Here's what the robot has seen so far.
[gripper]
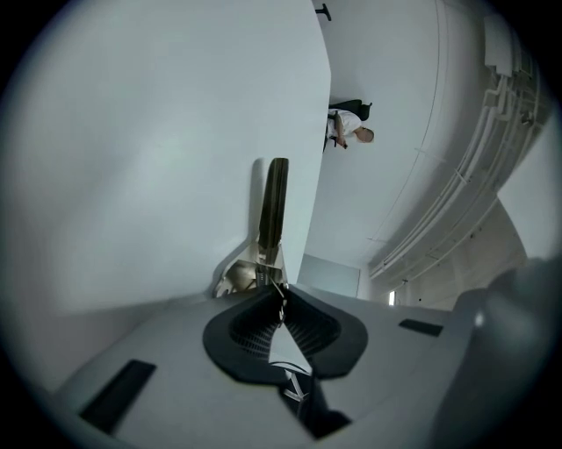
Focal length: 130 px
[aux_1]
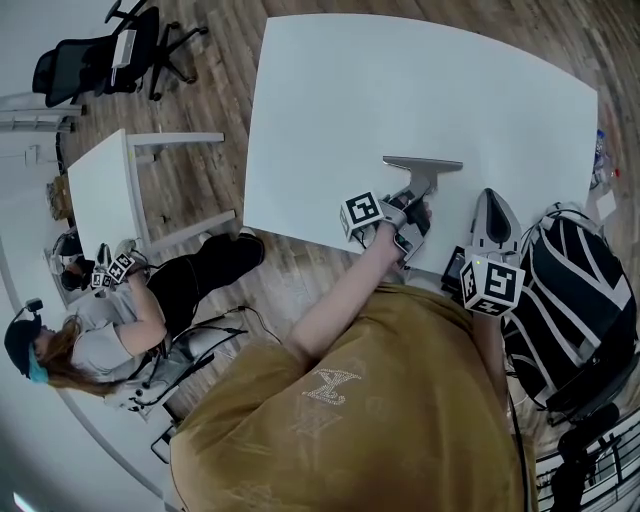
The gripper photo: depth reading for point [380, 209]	7.9 ft.
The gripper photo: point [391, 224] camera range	8.3 ft.
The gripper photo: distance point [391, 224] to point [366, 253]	4.7 ft.
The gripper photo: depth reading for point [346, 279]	12.0 ft.
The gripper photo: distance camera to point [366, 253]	11.8 ft.
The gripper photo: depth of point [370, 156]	5.9 ft.
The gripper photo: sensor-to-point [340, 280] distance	12.0 ft.
